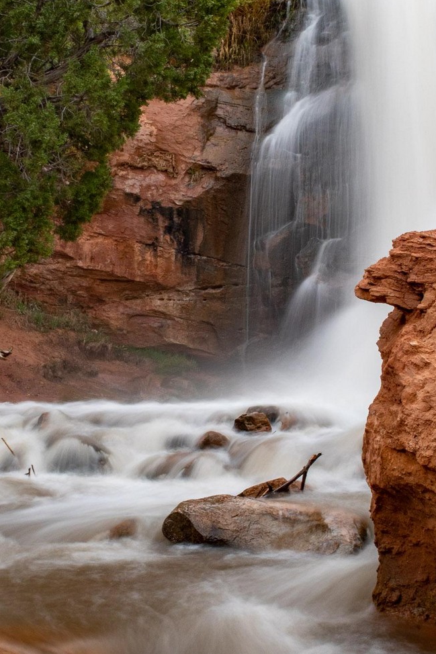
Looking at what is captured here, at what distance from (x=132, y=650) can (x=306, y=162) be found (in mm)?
12281

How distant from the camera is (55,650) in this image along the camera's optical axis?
14.1 ft

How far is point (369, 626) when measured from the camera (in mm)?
4620

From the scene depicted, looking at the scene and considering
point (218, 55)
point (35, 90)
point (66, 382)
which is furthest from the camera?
point (218, 55)

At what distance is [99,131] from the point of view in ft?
27.1

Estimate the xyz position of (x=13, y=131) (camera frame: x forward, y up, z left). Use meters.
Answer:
(7.45, 1.79, 1.87)

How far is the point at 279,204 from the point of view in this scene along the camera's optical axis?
51.0 ft

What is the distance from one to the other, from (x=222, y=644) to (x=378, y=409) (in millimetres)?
1611

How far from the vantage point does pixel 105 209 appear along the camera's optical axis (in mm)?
15165

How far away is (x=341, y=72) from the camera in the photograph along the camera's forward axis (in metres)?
16.4

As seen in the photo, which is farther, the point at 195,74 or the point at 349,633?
the point at 195,74

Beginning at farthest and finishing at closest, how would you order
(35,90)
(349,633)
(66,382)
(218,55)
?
(218,55) > (66,382) > (35,90) > (349,633)

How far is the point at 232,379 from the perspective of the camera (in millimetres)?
15115

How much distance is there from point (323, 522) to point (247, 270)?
996cm

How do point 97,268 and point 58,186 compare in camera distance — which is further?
point 97,268

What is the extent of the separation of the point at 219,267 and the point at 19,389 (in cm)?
463

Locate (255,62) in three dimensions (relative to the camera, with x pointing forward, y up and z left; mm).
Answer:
(16756, 5458, -774)

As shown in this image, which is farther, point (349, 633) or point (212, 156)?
point (212, 156)

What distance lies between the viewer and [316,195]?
50.8ft

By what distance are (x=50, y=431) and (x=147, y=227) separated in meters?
6.15

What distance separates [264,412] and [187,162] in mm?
6530

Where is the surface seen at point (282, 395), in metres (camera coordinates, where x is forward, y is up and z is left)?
(13.81, -1.15, -1.09)

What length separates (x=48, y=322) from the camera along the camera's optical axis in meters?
15.0
